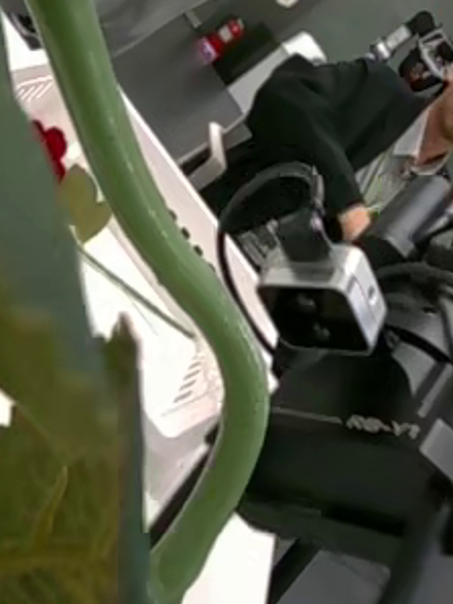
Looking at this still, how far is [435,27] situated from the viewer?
4436mm

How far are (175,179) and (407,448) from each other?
604 mm

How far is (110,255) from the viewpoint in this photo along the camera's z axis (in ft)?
2.847

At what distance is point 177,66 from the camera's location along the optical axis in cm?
498.0

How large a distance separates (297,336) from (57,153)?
1.425 feet

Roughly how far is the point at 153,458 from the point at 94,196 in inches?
9.70

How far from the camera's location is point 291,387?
0.360 metres

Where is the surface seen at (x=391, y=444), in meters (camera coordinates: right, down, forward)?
(0.062, 0.054, 0.319)

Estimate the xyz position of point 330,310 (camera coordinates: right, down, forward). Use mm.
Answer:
(40, 3, 319)

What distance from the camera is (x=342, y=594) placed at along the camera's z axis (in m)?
2.825

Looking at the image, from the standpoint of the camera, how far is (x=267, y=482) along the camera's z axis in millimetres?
349

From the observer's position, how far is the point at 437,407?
0.341 metres

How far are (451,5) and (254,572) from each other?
5374 mm

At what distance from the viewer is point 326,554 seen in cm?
288.7

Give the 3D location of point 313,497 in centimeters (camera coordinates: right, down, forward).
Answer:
(3.5, 8.0, 34.2)

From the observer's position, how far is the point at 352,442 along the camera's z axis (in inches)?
12.87
